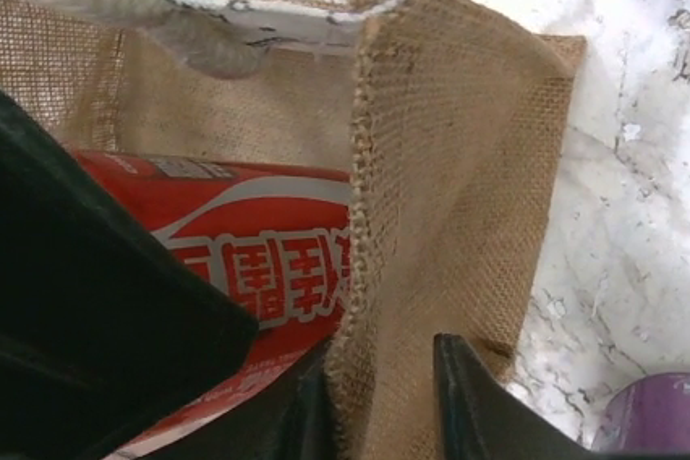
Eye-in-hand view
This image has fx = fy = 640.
Measured against the claw, the red aluminium can lies left.
Centering the tool tip on the canvas bag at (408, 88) calls for a sideways translation of 0.005 m to the right.
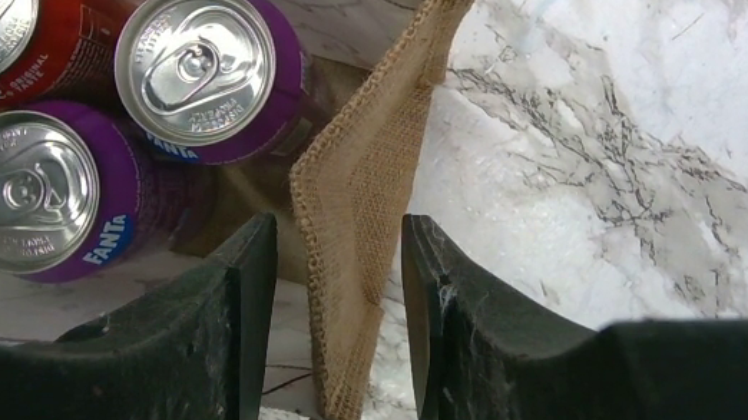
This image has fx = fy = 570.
Measured against the claw, the purple beverage can at (55, 195) lies left.
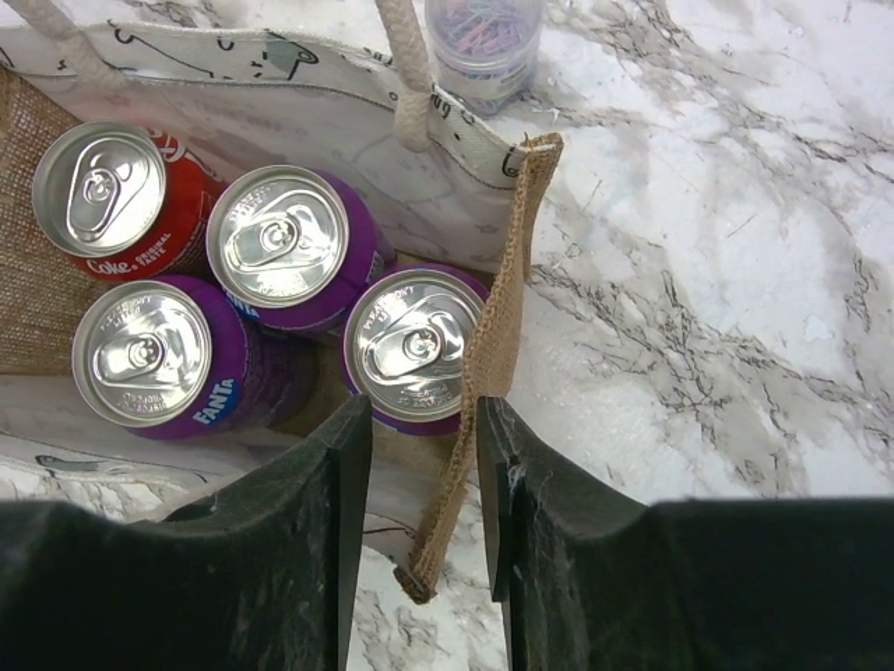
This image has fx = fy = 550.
Measured against the claw, the canvas bag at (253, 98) lies left.
